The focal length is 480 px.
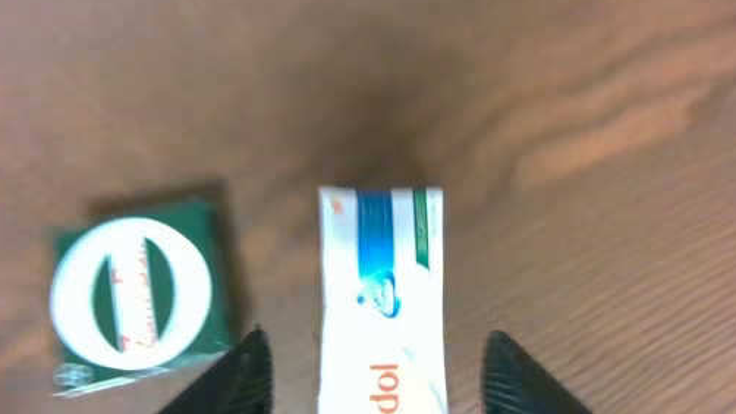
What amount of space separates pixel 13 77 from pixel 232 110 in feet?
0.36

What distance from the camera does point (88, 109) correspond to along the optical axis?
22.9 centimetres

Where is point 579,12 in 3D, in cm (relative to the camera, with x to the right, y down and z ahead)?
(11.4, -10.5, 25.0)

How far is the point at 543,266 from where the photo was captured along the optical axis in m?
0.22

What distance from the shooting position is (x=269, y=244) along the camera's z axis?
21.7cm

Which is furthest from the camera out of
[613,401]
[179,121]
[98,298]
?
[179,121]

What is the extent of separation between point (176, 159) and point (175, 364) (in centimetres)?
9.5

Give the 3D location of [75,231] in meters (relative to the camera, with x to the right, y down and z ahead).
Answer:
(-0.117, 0.010, 0.191)

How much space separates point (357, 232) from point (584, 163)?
12.4 cm

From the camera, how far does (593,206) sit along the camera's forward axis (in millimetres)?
226

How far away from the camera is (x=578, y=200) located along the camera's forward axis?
0.23m

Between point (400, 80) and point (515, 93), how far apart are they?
0.191 feet

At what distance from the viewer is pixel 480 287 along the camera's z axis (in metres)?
0.21

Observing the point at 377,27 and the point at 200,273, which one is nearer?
the point at 200,273

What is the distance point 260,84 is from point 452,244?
0.12 metres

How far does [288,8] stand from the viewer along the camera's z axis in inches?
9.64

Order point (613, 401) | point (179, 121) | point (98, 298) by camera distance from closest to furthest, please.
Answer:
point (98, 298) → point (613, 401) → point (179, 121)

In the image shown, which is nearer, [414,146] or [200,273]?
[200,273]

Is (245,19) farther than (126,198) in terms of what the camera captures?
Yes

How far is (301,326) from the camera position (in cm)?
20.9

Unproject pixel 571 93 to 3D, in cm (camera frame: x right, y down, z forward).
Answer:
(10.4, -5.8, 23.9)

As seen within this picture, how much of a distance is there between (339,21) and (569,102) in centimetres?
12.5

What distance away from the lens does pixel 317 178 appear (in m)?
0.22
